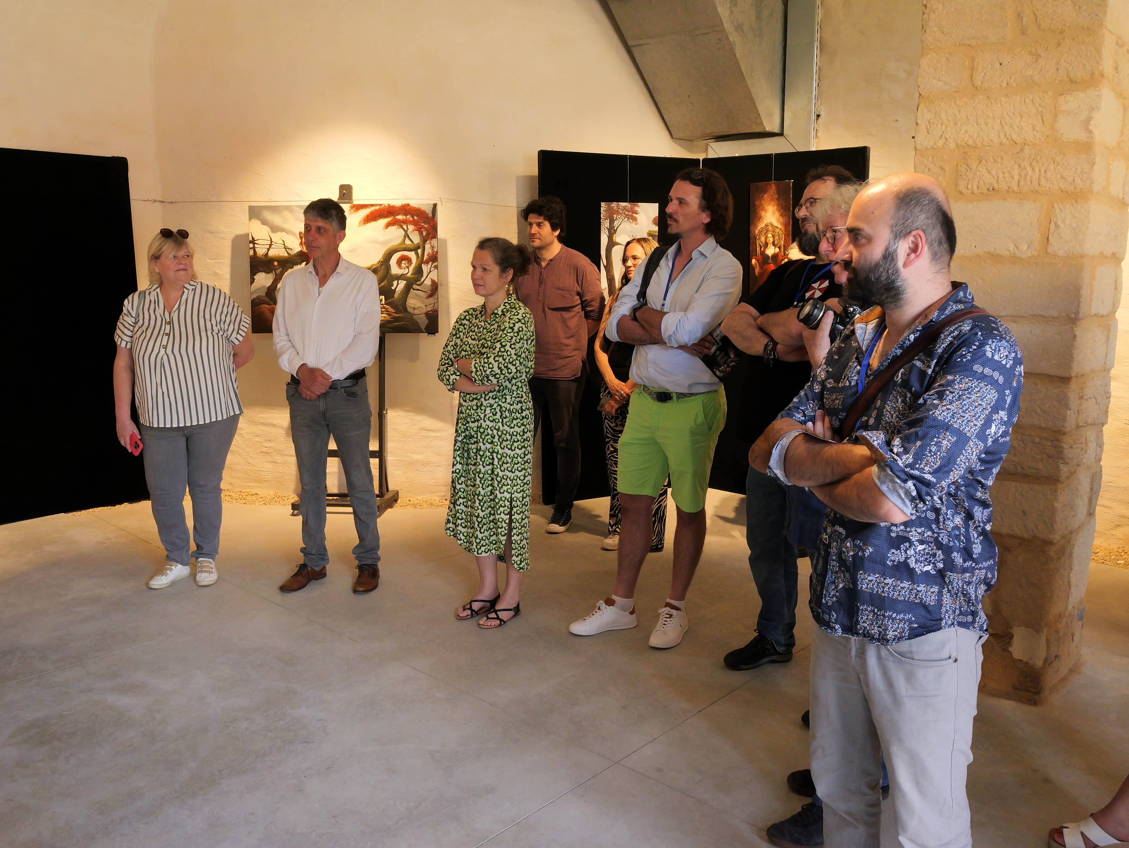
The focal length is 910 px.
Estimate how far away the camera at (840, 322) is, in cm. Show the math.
Edges: (805, 299), (847, 328)
Physical size ≈ 12.5 cm
Size in the image = √((847 − 805)² + (328 − 299)²) = 51 px
Depth = focal length × physical size ÷ size in the image = 910 × 12.5 ÷ 51 = 223.0 cm
